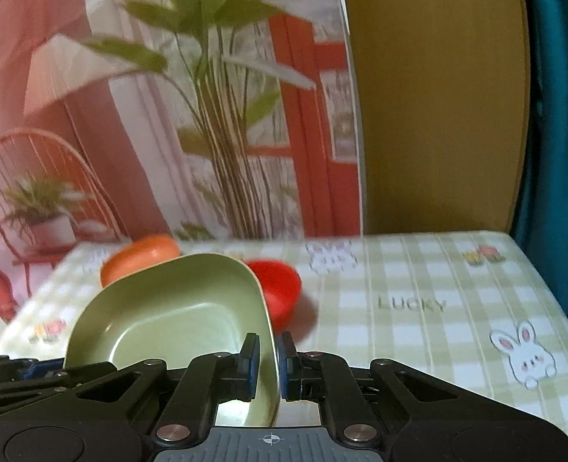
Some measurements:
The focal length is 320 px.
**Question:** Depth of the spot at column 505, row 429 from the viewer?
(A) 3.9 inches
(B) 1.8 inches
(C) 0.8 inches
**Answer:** B

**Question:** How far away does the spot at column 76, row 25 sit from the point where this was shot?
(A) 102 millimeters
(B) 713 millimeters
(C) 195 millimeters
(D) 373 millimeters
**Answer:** D

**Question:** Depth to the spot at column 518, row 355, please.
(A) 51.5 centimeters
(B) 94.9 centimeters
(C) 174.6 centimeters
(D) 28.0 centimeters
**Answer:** D

